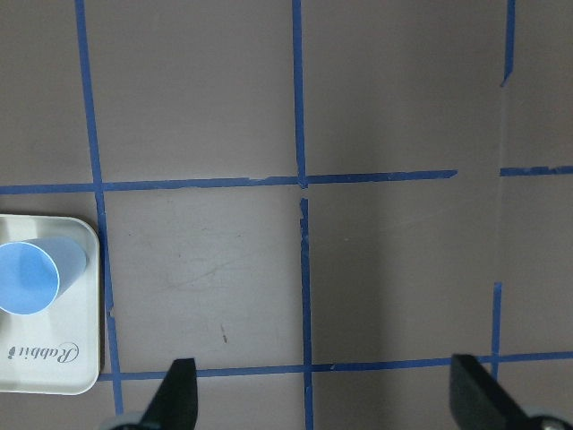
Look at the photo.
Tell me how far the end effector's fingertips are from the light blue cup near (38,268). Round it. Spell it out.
Forty-five centimetres
